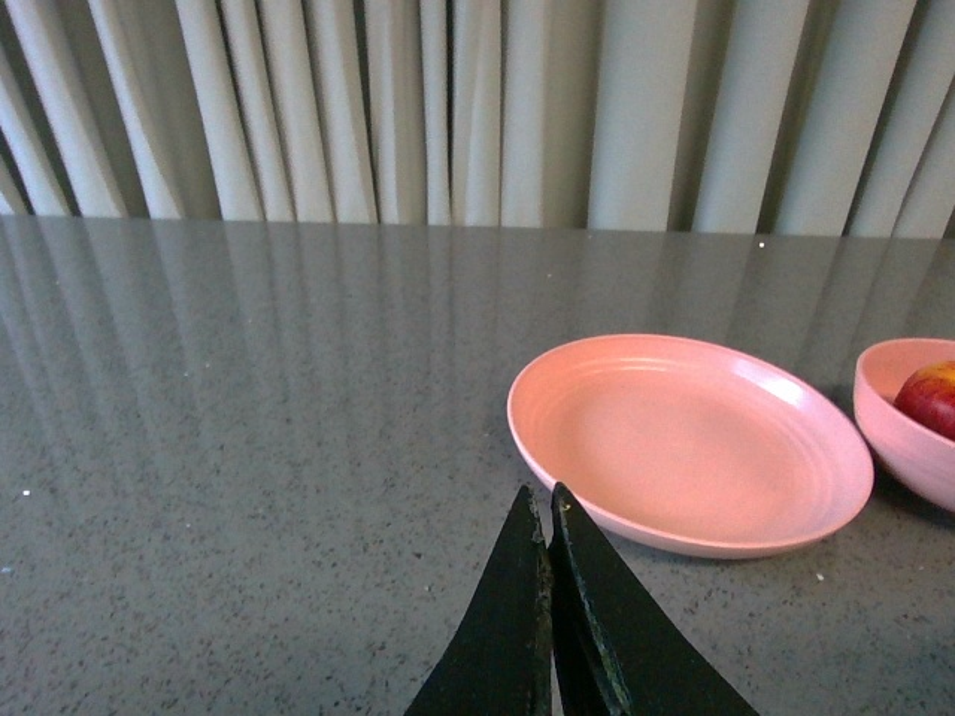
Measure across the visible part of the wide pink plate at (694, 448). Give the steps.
Physical size ≈ 18.8 cm
Opposite edges: (507, 401), (869, 492)
Apparent size = √((869 − 507)² + (492 − 401)²) = 373 px
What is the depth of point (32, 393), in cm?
39.7
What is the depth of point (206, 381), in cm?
41.4
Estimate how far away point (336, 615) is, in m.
0.251
